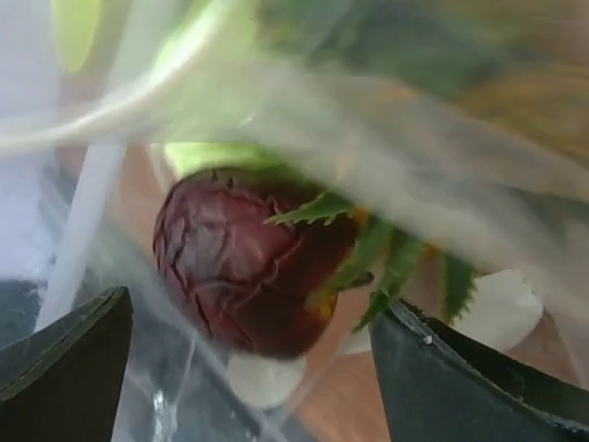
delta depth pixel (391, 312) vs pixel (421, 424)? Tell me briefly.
Roughly 24 millimeters.
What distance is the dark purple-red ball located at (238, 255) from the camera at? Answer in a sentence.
It's roughly 160 millimeters from the lens.
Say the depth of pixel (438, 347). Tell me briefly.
Somewhere near 102 millimeters.
